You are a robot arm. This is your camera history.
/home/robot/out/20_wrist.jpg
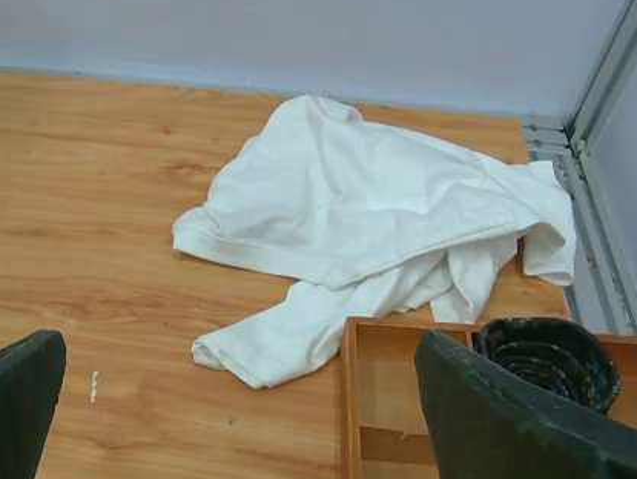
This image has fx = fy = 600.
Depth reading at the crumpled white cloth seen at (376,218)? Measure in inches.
20.4
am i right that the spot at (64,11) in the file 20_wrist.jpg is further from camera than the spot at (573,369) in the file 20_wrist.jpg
Yes
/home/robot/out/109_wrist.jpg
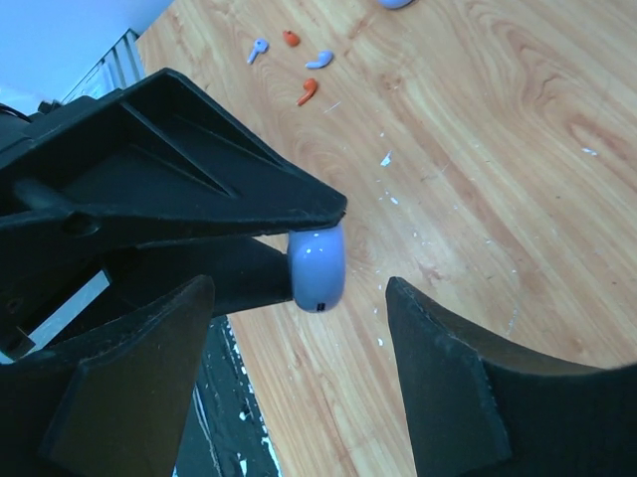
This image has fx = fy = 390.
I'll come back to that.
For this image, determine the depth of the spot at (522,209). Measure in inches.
11.8
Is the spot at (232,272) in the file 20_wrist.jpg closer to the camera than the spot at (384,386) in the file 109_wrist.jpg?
No
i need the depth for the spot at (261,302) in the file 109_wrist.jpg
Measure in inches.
6.5
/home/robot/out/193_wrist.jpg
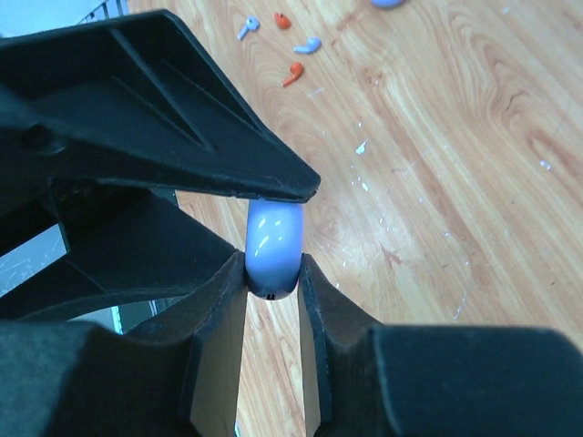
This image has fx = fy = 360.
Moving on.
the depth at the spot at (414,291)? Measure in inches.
12.2
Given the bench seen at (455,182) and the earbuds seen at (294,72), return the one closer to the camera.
bench
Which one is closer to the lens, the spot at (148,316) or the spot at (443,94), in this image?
spot at (443,94)
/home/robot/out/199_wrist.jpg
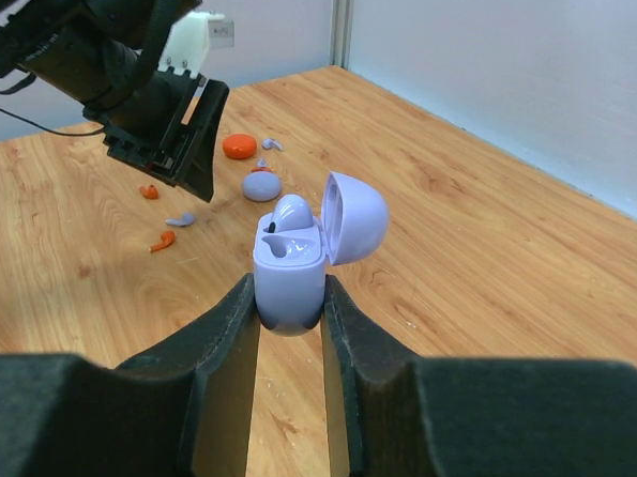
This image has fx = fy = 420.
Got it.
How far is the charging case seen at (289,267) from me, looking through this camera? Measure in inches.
4.3
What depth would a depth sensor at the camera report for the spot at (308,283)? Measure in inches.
4.4
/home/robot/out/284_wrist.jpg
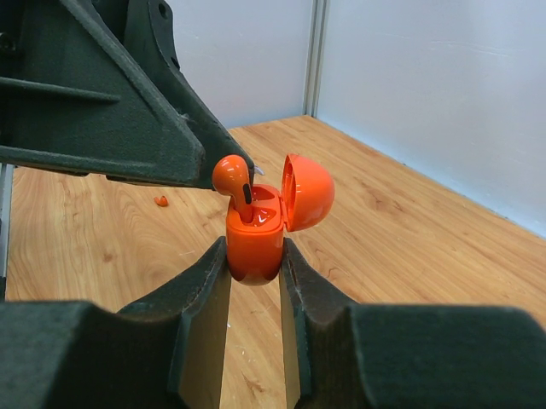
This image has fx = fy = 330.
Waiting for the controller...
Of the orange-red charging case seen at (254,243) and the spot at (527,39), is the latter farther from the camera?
Yes
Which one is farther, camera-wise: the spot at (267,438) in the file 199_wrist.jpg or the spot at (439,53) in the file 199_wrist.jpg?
spot at (439,53) in the file 199_wrist.jpg
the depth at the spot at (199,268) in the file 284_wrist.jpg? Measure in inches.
4.1
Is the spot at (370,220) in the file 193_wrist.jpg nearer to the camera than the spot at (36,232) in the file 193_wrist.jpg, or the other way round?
spot at (36,232) in the file 193_wrist.jpg
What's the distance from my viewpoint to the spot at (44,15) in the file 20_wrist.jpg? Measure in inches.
27.4
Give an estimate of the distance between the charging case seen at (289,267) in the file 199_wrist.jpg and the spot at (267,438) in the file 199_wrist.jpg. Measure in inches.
9.7
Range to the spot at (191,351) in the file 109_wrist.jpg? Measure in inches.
5.0
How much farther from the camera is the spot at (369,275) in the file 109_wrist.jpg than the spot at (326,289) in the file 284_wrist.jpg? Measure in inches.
10.1
